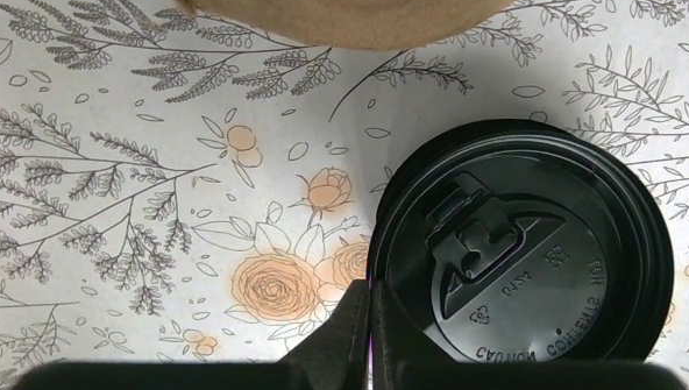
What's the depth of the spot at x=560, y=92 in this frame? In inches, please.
6.9 in
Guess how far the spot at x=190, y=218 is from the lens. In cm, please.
21.0 cm
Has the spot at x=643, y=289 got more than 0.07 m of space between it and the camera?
yep
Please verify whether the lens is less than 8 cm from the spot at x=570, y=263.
nope
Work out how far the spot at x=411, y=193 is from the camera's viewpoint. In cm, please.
15.4 cm
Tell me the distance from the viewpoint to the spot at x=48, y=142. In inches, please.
7.7 in
